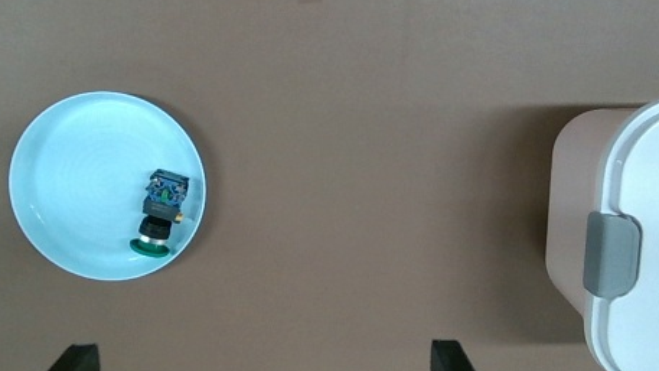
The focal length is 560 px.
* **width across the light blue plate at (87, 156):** 18.5 cm
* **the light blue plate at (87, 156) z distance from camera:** 53.9 cm
